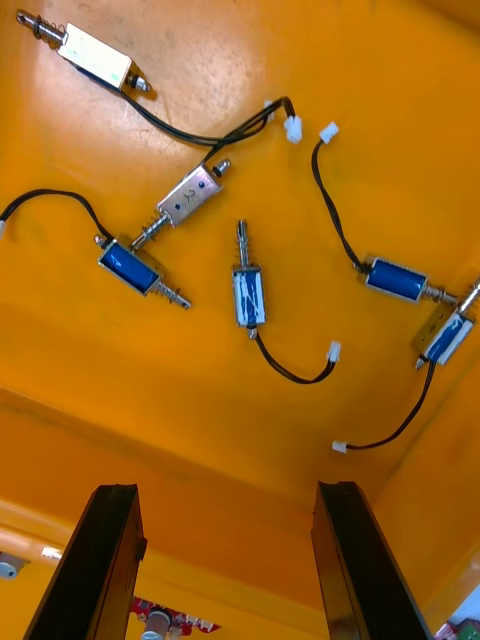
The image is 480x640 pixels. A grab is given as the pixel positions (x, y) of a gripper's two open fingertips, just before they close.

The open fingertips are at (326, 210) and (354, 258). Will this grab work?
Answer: No

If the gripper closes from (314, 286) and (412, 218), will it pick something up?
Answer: Yes

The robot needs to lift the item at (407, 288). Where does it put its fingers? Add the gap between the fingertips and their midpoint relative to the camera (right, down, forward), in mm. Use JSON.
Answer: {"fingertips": [[316, 250], [365, 218]], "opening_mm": 29, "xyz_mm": [56, -38, 198]}

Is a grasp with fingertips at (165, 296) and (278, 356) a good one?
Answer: No

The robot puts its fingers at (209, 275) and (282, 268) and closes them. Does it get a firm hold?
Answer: Yes

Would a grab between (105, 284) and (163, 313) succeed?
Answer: No

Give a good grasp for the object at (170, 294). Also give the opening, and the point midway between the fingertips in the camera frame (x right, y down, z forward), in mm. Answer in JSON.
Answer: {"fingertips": [[144, 199], [205, 232]], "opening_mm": 34, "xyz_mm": [-28, -47, 197]}

